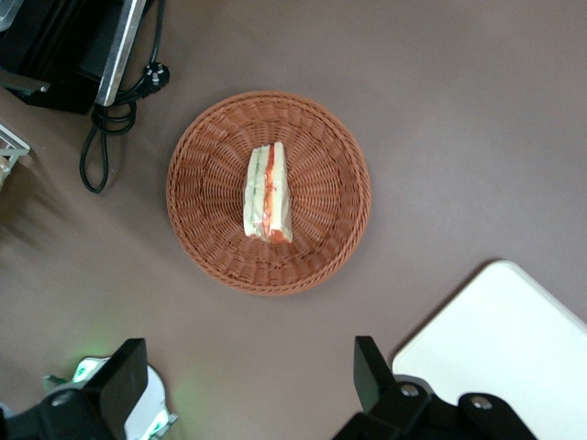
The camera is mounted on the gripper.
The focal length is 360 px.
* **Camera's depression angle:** 79 deg
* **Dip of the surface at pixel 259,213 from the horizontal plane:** 43 deg
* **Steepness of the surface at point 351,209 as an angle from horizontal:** 58 deg
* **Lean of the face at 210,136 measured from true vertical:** 32 deg
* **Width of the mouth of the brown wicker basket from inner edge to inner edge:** 273 millimeters
